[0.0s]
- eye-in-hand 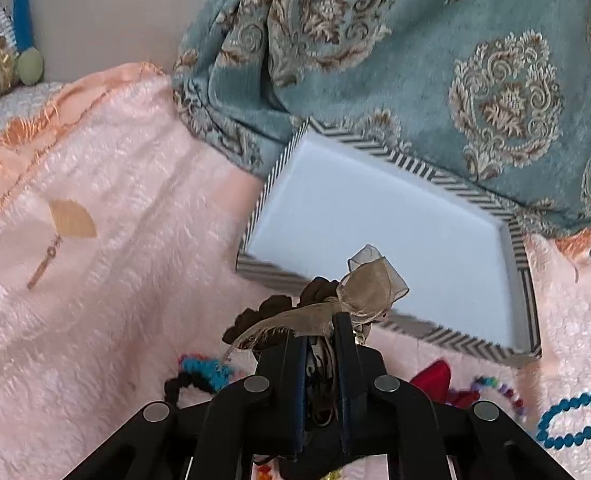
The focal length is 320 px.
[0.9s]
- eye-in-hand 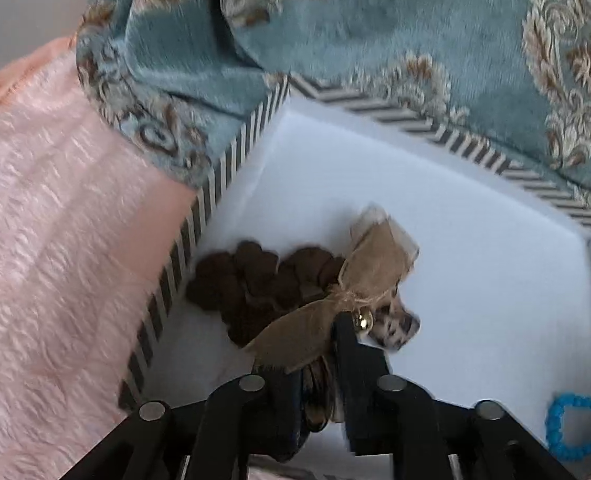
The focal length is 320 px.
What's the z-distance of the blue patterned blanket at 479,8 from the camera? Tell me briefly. 18 cm, roughly.
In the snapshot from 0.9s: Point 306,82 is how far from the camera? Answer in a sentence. That's 22 cm.
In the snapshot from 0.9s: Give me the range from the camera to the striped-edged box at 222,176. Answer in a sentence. The striped-edged box at 222,176 sits about 17 cm away.
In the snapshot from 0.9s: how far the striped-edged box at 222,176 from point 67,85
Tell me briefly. Just about 21 cm.
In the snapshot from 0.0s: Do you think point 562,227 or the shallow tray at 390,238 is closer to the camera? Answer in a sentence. The shallow tray at 390,238 is closer.
